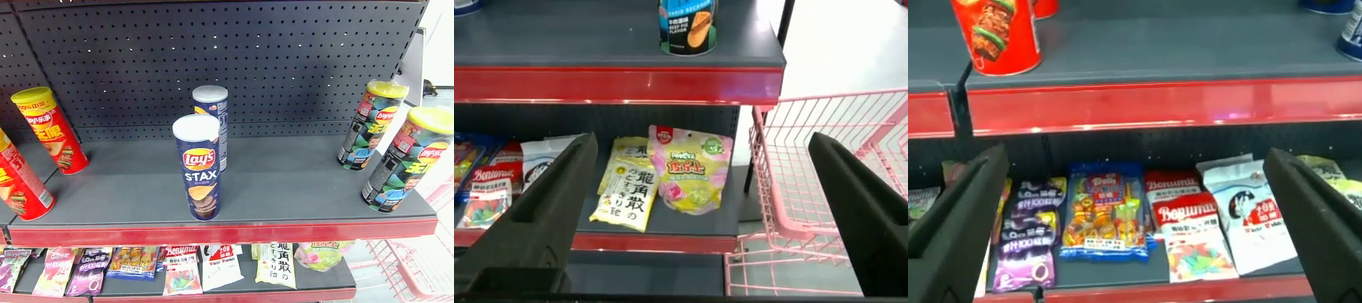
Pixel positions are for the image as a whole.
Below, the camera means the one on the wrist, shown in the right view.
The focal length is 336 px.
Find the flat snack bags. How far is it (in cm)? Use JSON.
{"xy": [1104, 213], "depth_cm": 66.9}
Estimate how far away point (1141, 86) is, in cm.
30.0
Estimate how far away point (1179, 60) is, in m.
0.322
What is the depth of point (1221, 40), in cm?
35.3
